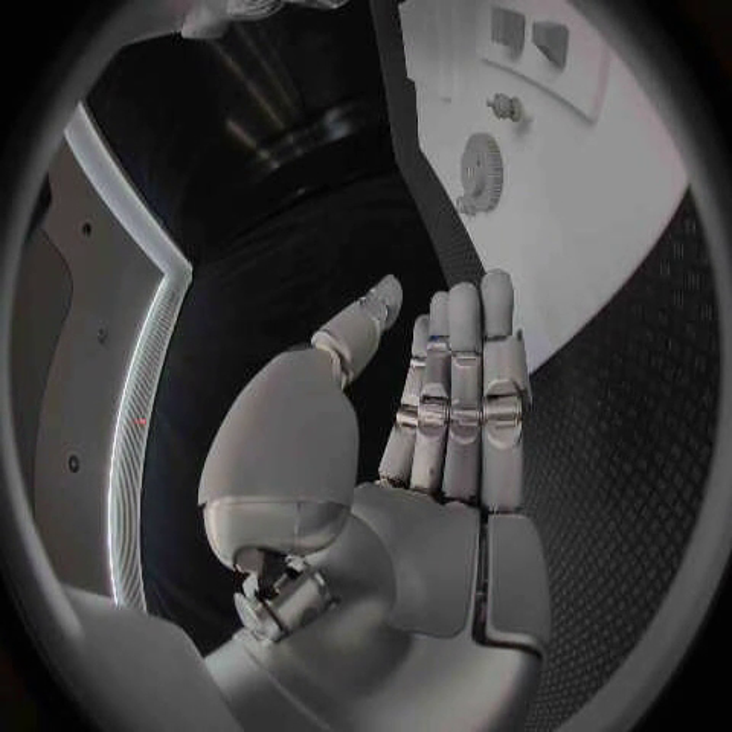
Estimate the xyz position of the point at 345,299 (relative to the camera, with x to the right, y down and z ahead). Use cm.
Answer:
(-10.8, -23.7, 89.6)

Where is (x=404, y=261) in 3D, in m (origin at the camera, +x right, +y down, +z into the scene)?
(0.167, -0.392, 0.909)

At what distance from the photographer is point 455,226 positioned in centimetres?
25.9

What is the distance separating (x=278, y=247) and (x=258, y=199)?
391 mm

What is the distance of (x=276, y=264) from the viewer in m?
1.072

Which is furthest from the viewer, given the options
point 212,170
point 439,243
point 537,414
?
point 212,170

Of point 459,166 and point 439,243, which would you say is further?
point 439,243

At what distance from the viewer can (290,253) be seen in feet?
3.517

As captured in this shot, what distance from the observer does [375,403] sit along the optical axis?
25.49 inches

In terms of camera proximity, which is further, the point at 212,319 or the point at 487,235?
the point at 212,319

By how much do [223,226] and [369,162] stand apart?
1.121 meters

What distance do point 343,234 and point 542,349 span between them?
3.598 feet

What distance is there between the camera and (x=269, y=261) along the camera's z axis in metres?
1.098

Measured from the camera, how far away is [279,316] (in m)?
0.946

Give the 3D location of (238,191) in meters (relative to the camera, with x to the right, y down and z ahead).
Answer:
(-0.879, -0.937, 1.017)

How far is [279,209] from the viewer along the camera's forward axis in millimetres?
1227

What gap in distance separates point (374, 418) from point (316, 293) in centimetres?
58.0

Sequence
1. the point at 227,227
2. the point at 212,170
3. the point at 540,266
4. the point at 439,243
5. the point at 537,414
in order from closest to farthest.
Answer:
1. the point at 540,266
2. the point at 537,414
3. the point at 439,243
4. the point at 212,170
5. the point at 227,227

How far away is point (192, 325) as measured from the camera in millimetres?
1095

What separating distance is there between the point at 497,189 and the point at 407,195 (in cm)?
111.7

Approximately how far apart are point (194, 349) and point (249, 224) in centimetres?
83.1

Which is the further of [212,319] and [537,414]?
[212,319]

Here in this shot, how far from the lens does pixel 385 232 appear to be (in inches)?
38.52
